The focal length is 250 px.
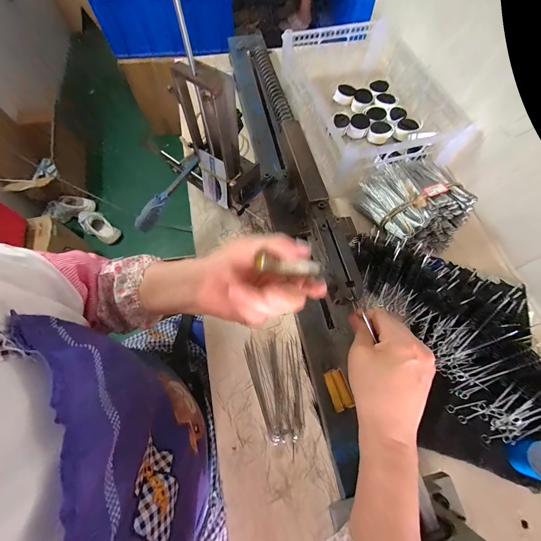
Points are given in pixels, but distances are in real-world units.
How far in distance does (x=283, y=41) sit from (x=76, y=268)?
653 mm

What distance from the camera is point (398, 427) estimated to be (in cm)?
19.6

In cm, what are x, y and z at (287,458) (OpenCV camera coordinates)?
(2.5, 27.8, 36.4)

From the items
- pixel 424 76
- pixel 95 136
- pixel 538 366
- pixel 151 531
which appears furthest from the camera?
pixel 95 136

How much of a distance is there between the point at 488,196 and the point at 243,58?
685 mm

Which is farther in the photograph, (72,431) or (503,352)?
(503,352)

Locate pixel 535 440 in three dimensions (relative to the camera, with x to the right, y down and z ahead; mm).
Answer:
(368, 236, 341)

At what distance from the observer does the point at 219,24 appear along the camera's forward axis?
1.150 meters

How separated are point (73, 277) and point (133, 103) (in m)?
1.463

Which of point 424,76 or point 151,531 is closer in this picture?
point 151,531

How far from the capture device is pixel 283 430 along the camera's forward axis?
1.235 ft

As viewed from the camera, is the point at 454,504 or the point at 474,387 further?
the point at 474,387

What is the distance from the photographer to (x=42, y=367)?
0.558ft

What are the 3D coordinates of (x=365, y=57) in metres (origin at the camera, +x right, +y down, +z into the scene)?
(0.254, -0.567, 0.654)

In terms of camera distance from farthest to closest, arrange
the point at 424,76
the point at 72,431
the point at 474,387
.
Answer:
the point at 424,76, the point at 474,387, the point at 72,431

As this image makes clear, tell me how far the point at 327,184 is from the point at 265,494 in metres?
0.551

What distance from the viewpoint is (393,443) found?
19.6cm

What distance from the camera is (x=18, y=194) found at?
109.9cm

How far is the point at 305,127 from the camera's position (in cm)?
60.6

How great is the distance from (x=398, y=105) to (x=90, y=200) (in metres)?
1.433

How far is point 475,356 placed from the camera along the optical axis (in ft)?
1.227

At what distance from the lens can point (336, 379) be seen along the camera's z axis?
1.159ft

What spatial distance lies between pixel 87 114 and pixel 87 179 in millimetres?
318
